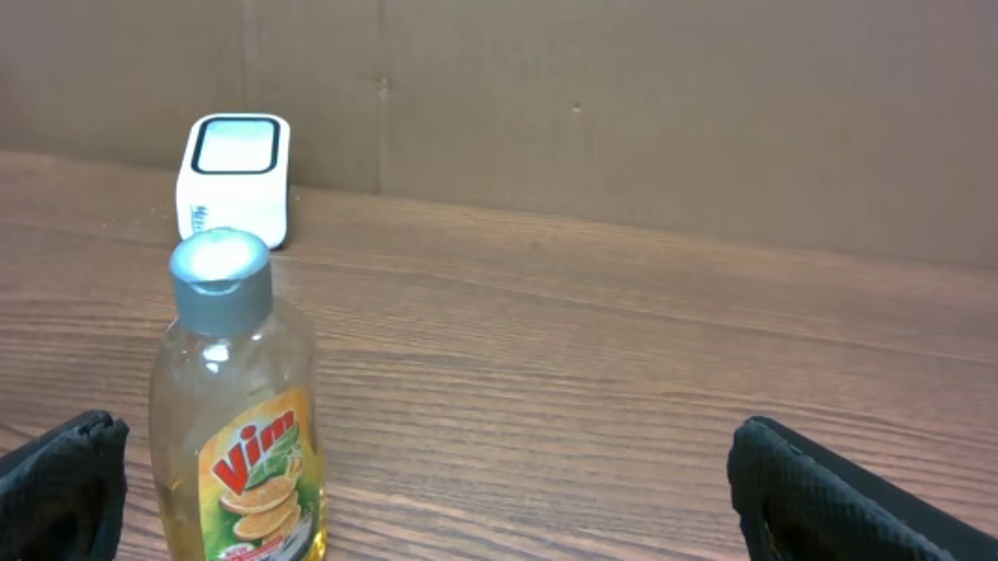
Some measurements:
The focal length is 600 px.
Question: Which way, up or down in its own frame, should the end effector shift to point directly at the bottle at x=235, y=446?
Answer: down

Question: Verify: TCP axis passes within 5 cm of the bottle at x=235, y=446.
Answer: no

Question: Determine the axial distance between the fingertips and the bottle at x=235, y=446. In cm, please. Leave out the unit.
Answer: 8.3

